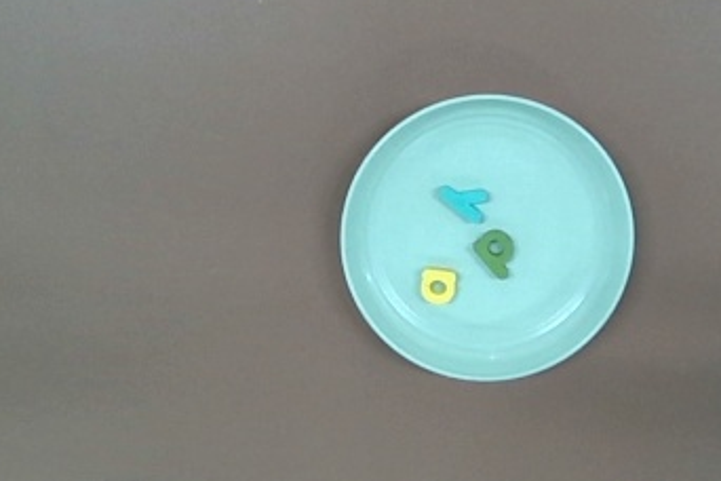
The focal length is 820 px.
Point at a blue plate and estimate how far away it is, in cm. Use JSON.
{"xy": [488, 228], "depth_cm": 57.2}
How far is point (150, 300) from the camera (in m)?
0.592
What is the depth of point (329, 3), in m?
0.551
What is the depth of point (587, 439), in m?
0.603
